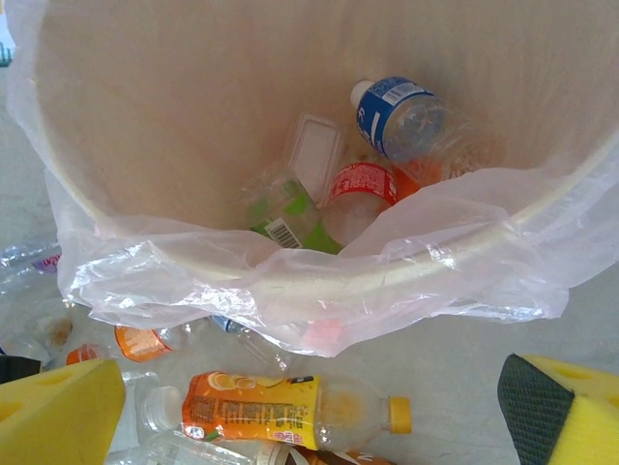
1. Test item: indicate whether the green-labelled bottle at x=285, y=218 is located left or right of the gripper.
Left, that's it.
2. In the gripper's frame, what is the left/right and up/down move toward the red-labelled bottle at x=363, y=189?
The sideways and vertical offset from the gripper's axis to the red-labelled bottle at x=363, y=189 is 4.4cm right and 3.0cm down.
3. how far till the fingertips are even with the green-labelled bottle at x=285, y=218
The green-labelled bottle at x=285, y=218 is 22.1cm ahead.
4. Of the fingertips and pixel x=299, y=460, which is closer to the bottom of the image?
Pixel x=299, y=460 is nearer the bottom of the image than the fingertips.
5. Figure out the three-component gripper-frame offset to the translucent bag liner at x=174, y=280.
To get to the translucent bag liner at x=174, y=280: 4.2cm left, 0.7cm up and 3.2cm forward.
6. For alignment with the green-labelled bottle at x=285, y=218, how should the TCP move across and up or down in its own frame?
The sideways and vertical offset from the gripper's axis to the green-labelled bottle at x=285, y=218 is 1.9cm left and 5.6cm down.
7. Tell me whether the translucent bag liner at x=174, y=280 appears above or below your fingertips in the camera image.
The translucent bag liner at x=174, y=280 appears above the fingertips in the camera image.
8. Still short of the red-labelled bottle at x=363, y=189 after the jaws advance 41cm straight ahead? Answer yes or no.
no
